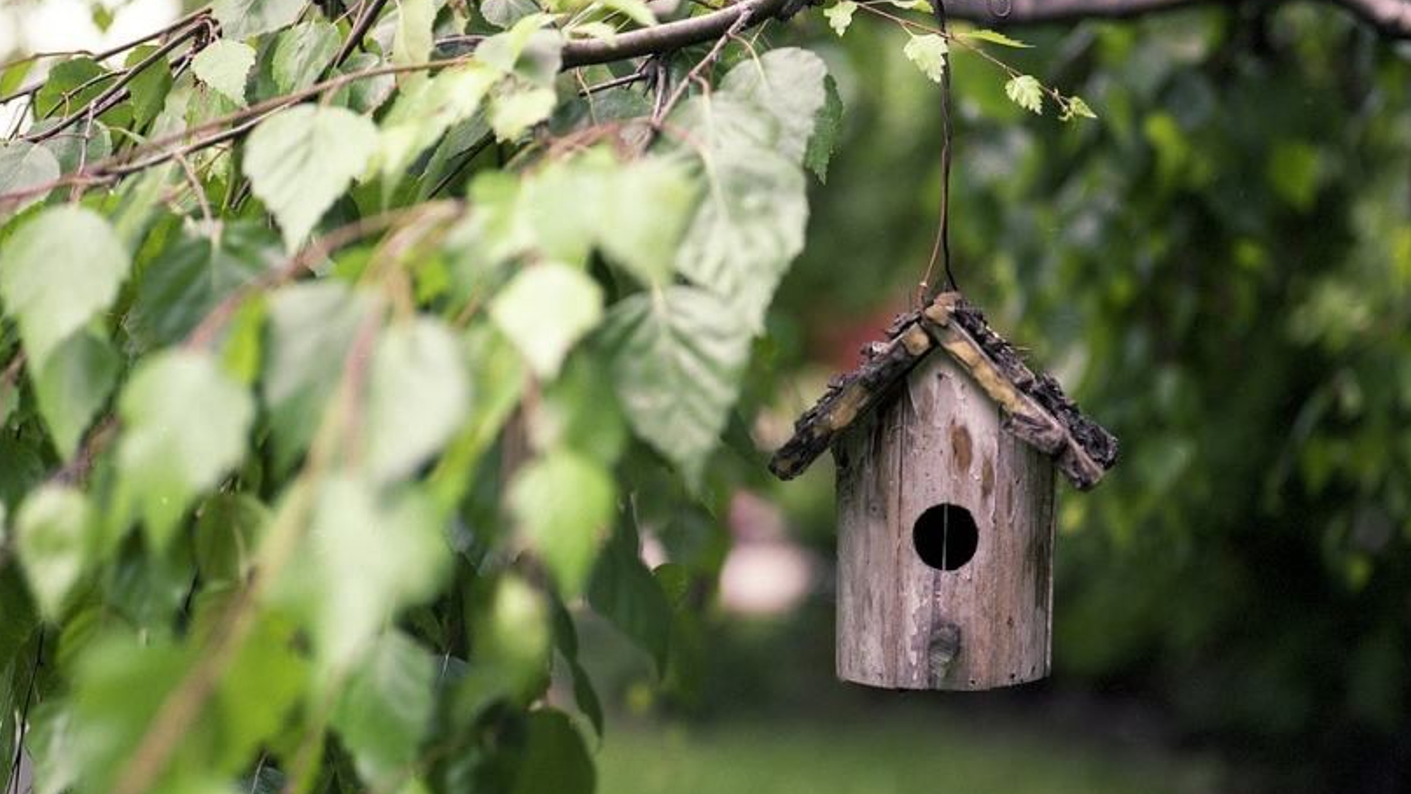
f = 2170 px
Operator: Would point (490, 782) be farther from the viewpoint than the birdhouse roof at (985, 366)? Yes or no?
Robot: no
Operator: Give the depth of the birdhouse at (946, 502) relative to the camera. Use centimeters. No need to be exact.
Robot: 80 centimeters
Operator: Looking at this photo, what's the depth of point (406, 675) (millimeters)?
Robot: 551 millimeters
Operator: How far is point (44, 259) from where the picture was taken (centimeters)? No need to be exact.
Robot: 58 centimeters
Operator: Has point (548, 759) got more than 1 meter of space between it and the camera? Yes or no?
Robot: no
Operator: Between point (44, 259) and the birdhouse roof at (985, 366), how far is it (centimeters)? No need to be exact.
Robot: 35 centimeters
